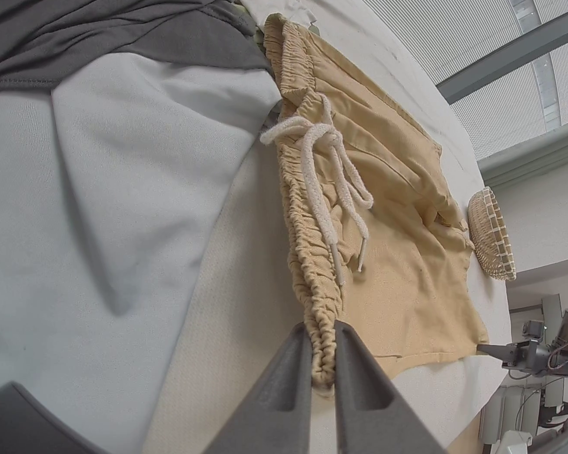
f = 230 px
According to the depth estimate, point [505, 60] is 66 cm from the camera.
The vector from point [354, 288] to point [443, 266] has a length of 19 cm.
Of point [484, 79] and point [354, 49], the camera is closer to point [354, 49].
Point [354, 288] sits 18 cm from the camera.
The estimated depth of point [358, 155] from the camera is 17 cm.
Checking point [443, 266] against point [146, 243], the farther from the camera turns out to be point [443, 266].
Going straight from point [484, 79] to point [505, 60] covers 17 cm.
